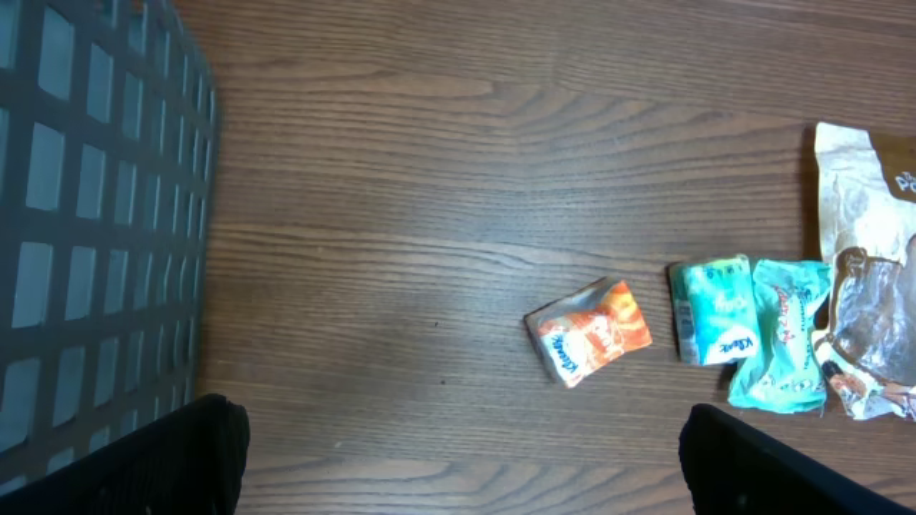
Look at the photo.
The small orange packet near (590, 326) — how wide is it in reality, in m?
0.053 meters or so.
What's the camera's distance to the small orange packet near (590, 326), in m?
Close to 0.317 meters.
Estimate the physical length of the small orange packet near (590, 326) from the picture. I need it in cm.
7.6 centimeters, roughly.
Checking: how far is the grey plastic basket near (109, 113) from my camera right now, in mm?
The grey plastic basket near (109, 113) sits about 174 millimeters away.
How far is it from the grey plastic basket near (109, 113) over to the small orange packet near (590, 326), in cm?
roughly 28.2 centimeters
